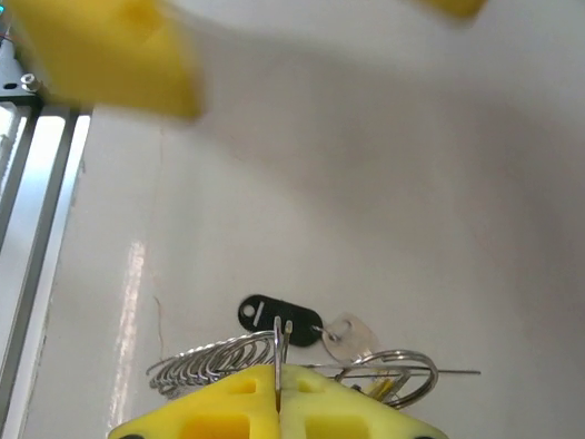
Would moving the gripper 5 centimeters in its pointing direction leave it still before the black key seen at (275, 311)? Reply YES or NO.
YES

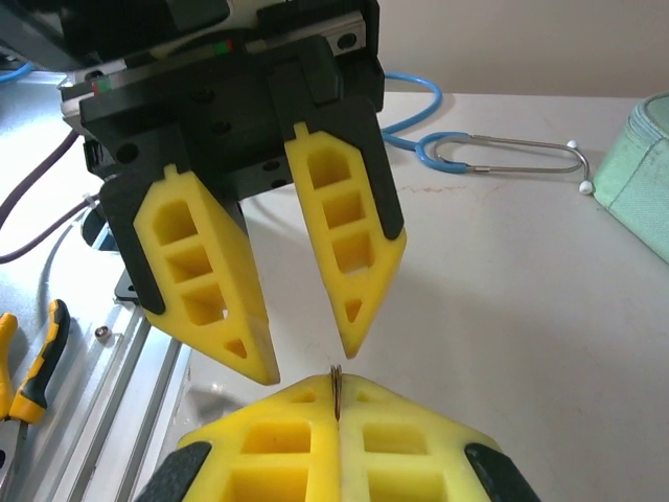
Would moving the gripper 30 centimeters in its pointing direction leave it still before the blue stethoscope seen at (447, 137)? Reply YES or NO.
YES

